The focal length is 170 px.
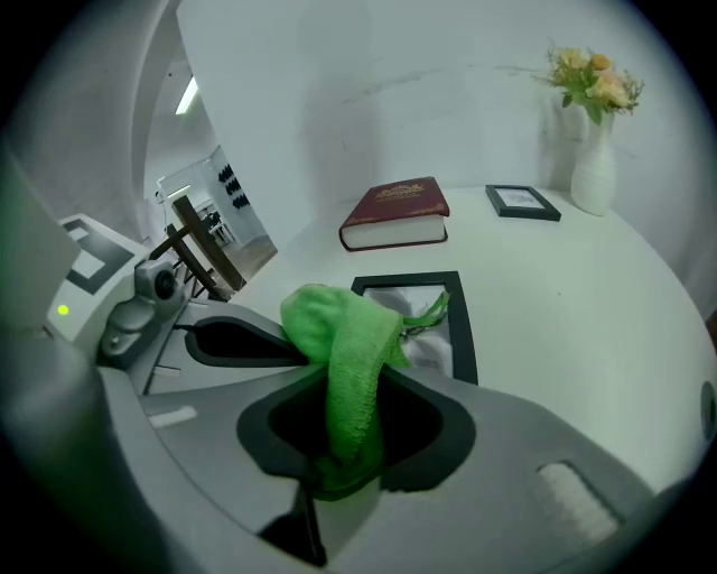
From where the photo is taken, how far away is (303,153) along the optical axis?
44.4 cm

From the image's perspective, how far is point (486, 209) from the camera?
25.5cm

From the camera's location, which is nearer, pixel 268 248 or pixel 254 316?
pixel 254 316

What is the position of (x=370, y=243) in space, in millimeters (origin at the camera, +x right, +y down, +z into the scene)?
(18, -58, 260)

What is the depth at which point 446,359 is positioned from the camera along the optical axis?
10.7 centimetres

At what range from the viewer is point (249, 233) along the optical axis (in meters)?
4.31

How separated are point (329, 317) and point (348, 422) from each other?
0.217 feet

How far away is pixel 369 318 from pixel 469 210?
30.1 centimetres

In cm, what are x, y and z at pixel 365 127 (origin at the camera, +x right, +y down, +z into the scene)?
(1.8, -39.6, 34.6)

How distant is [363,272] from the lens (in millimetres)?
227

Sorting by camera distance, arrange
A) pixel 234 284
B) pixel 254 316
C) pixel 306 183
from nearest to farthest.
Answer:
pixel 254 316, pixel 306 183, pixel 234 284

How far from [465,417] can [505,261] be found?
0.628 ft

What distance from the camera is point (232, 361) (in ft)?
0.26

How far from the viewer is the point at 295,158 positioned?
464mm

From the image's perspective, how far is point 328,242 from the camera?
1.091 feet

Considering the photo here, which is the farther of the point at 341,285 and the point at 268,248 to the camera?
the point at 268,248

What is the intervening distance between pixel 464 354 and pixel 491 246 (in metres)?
0.16

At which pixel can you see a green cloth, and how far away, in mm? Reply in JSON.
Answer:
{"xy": [351, 339], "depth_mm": 99}
